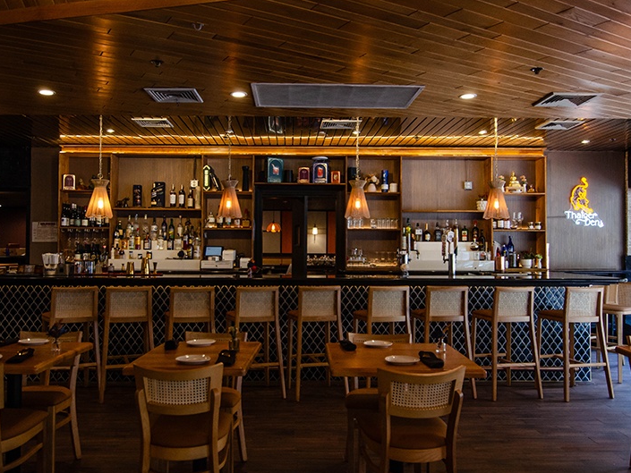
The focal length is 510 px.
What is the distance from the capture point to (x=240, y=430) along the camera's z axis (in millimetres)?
3482

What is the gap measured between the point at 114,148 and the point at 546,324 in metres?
6.86

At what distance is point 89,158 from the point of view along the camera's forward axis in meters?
8.41

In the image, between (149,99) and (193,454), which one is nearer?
(193,454)

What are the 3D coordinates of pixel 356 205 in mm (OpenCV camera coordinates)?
(490, -376, 6105)

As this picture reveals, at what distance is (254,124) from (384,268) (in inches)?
126

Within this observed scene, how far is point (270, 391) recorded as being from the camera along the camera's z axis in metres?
5.29

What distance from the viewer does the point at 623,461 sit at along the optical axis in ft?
12.1

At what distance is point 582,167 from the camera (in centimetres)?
894

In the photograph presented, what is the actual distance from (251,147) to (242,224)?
1.33 meters

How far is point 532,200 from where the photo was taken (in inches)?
352

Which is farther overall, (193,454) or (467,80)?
(467,80)

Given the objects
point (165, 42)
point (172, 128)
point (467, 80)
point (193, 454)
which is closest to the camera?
point (193, 454)

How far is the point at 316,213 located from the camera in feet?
39.8

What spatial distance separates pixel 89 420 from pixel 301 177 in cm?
513

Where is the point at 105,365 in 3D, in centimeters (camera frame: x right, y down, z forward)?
(-210, 129, 495)

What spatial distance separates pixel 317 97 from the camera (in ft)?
16.0

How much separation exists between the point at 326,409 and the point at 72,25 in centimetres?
376

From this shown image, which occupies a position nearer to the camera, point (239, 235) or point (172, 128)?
point (172, 128)

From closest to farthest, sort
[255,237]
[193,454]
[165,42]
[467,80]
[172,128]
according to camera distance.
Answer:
1. [193,454]
2. [165,42]
3. [467,80]
4. [172,128]
5. [255,237]

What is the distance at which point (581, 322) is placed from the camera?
17.9 feet

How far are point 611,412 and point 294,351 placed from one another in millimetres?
3115

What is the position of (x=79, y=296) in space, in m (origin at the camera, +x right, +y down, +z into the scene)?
(-2.38, 0.60, 4.99)
